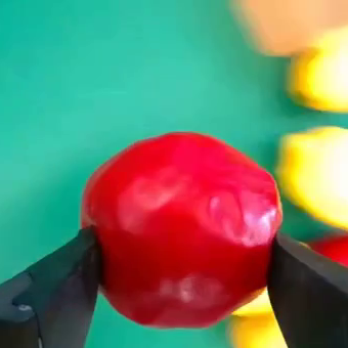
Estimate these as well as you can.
whats the distance to the red round fruit at (181, 227) from the gripper fingers
Answer in millimeters. -> 25 mm
